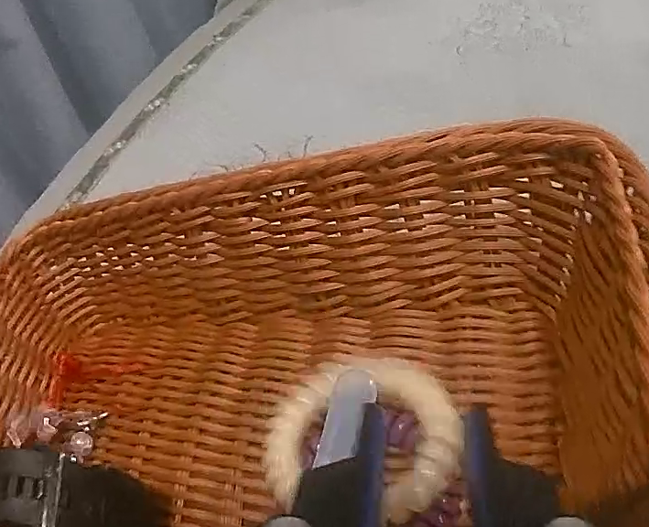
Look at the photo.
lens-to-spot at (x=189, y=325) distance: 0.253 metres
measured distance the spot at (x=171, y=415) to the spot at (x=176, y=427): 0.007 metres
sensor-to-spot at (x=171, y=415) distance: 0.213 metres
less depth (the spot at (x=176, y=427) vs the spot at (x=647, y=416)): the spot at (x=647, y=416)
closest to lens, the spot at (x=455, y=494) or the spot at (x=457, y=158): the spot at (x=455, y=494)
